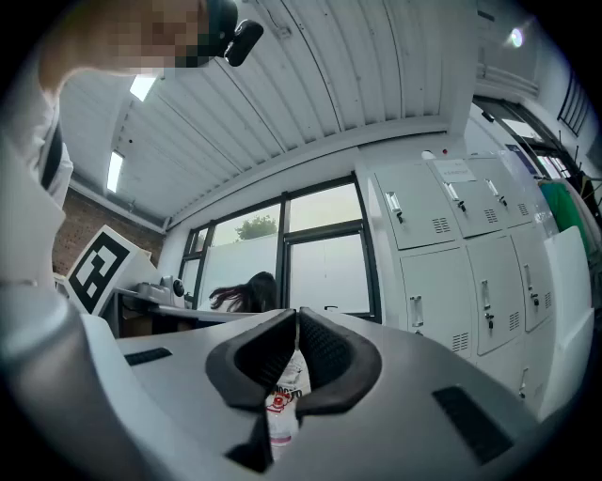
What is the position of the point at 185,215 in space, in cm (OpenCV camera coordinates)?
(-251.3, -47.9, 265.1)

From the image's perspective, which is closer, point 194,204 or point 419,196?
point 419,196

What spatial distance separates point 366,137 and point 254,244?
189.2 centimetres

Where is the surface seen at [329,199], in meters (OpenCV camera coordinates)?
(0.372, -0.455, 1.667)

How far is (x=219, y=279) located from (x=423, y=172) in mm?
2567

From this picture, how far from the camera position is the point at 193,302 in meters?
2.113

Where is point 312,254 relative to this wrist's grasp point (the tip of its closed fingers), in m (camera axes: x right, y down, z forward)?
(0.149, 0.122, 1.336)

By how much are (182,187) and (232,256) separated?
162.3 cm

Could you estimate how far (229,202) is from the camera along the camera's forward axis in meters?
2.210

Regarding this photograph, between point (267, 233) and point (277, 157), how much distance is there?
101.8 cm

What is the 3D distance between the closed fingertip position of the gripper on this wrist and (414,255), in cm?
56.1

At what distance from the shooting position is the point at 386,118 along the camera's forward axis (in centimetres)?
115.2

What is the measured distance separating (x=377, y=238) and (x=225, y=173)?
2.188 metres

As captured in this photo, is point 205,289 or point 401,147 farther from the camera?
point 205,289

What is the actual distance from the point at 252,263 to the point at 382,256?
154.6 cm

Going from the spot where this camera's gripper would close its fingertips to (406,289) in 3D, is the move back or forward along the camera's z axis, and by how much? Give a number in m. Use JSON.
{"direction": "forward", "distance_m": 0.314}

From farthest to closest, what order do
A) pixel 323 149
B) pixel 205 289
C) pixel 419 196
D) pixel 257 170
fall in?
pixel 205 289, pixel 257 170, pixel 323 149, pixel 419 196

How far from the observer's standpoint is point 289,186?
1890 millimetres

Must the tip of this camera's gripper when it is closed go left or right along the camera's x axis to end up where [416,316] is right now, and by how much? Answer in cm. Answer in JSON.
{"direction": "right", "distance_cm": 41.4}

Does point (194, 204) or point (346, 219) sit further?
point (194, 204)

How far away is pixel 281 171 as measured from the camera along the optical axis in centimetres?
170.3

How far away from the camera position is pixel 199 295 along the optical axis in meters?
2.082

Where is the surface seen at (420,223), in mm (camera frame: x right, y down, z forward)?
(494, -57, 470)

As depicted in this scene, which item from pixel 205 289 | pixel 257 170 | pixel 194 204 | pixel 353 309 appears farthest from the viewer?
pixel 194 204

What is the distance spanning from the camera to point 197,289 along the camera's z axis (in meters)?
2.150

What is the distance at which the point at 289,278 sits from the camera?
1468 mm

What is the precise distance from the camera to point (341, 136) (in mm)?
1347
